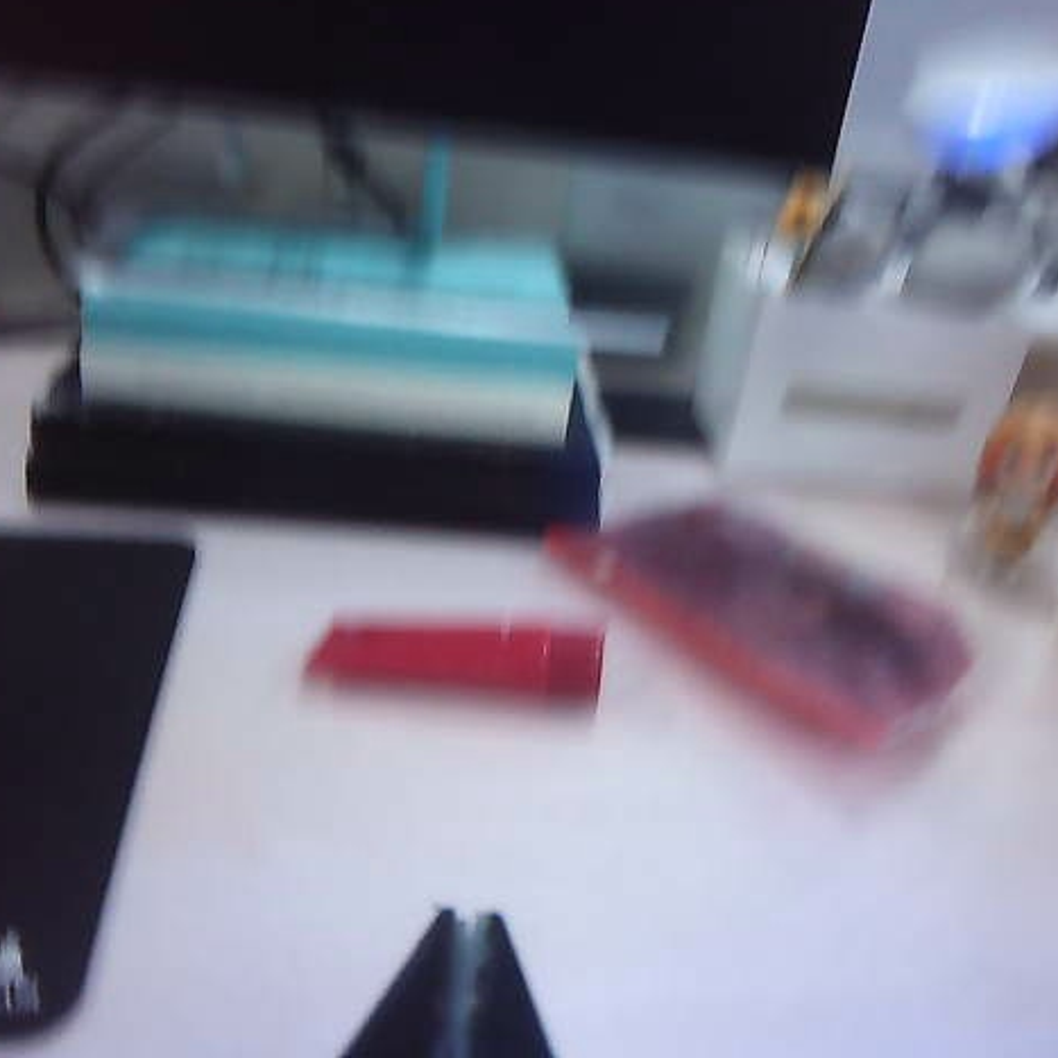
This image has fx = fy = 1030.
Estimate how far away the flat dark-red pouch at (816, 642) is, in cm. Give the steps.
Real size ~ 19.2 cm
Endpoints: (591, 533), (944, 704)
Apparent size = sqrt((944 - 591)**2 + (704 - 533)**2) = 392 px
Depth = focal length * real size / apparent size = 1030 * 19.2 / 392 = 50.4 cm
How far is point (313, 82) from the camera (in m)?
0.53
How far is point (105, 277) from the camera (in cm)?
53.6
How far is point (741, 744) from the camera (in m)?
0.44
